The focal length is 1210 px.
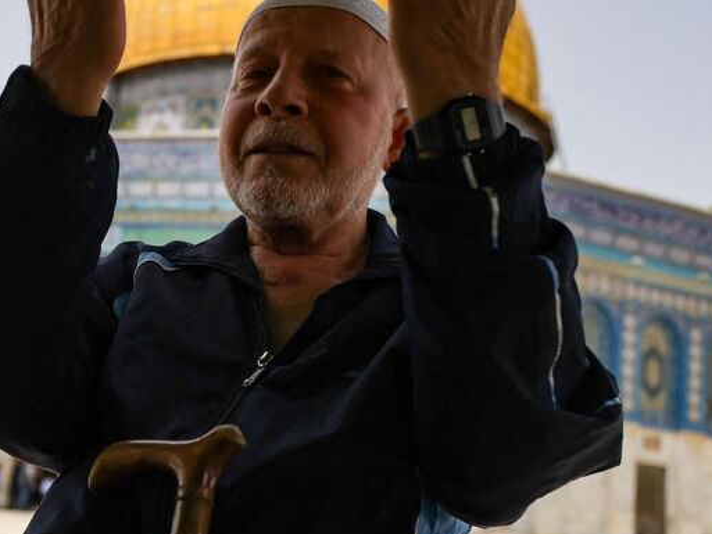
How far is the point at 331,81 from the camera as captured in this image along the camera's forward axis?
146 cm

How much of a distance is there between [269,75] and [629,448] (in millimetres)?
21482

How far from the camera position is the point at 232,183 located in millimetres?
1496

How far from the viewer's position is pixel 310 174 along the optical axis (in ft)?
4.73

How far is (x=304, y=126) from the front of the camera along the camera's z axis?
1.44m

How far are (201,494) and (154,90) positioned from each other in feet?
75.4

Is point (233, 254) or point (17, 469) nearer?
point (233, 254)

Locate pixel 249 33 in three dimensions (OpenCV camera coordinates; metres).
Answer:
(-0.14, -0.29, 1.52)

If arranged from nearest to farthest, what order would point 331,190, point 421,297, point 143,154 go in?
point 421,297 → point 331,190 → point 143,154

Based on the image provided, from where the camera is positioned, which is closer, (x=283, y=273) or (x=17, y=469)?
(x=283, y=273)

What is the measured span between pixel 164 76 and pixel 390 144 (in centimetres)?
2236

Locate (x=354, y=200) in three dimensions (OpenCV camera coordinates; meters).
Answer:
(0.00, -0.08, 1.50)

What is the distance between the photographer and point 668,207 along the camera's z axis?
76.7ft

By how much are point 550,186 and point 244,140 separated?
2133 centimetres

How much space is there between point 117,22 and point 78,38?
45 millimetres

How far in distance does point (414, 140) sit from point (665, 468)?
2178cm

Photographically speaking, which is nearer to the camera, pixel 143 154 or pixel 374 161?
pixel 374 161

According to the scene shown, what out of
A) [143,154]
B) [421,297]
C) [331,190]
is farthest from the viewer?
[143,154]

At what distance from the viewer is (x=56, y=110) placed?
1249mm

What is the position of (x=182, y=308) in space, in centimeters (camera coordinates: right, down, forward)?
(-20, 5, 140)

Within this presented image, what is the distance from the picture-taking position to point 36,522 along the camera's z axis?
4.26 feet

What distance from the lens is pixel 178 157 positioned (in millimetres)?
21298

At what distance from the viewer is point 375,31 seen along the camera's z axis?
1.50m
